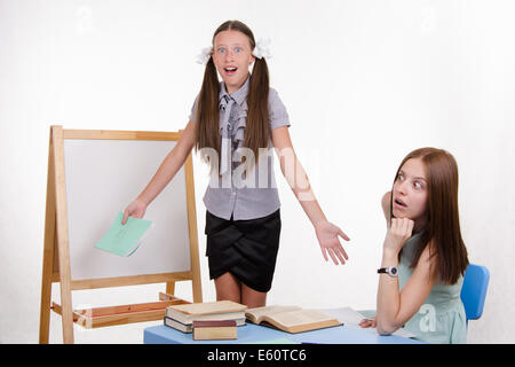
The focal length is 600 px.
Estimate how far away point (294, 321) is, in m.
1.62
